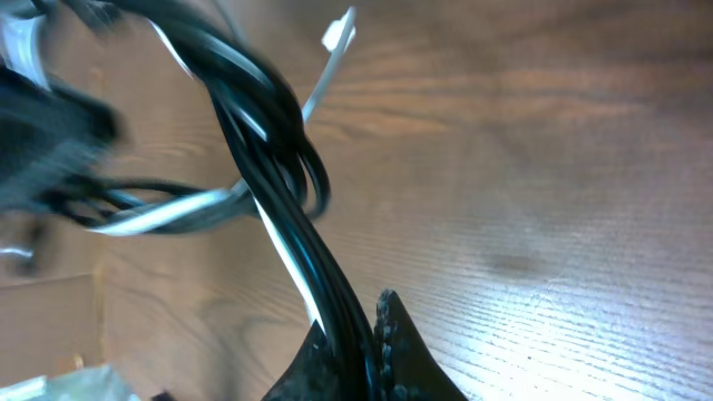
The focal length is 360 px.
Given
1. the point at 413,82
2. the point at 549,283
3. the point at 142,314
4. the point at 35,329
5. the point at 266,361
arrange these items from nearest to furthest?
the point at 549,283, the point at 413,82, the point at 266,361, the point at 142,314, the point at 35,329

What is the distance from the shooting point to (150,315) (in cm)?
61.8

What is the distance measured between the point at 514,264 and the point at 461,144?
83mm

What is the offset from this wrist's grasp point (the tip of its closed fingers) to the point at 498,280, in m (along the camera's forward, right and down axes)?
(0.131, 0.091, 0.016)

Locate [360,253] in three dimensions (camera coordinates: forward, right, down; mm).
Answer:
(300, 6, 45)

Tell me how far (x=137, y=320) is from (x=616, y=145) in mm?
763

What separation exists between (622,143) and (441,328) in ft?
0.515

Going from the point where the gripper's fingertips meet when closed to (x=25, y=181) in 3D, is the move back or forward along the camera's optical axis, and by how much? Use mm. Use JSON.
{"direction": "forward", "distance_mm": 36}

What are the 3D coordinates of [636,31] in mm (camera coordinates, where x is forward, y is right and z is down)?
(178, 141, -83)

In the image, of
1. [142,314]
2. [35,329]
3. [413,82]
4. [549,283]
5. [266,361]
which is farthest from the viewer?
[35,329]

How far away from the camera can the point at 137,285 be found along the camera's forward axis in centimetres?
65.6

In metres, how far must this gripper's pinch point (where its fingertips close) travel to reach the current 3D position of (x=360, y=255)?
0.206

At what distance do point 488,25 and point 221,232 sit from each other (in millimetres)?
368

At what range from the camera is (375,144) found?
287 millimetres

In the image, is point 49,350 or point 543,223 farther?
point 49,350

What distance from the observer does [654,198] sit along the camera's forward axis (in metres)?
0.174

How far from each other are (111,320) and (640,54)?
0.950 meters

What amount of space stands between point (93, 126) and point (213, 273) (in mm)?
363

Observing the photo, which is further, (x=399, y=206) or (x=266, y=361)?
(x=266, y=361)

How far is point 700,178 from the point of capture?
0.164 meters

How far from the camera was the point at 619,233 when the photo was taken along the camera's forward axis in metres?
0.184

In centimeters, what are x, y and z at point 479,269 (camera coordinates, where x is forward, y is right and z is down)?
(23.4, 8.2, 4.5)

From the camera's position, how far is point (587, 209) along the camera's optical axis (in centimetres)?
19.3

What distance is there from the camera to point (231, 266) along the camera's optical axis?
43.7cm

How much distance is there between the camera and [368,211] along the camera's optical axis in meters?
0.294

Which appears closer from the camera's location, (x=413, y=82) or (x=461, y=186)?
(x=461, y=186)

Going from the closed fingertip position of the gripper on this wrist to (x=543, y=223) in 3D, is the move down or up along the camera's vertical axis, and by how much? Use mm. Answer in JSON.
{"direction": "up", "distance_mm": 21}
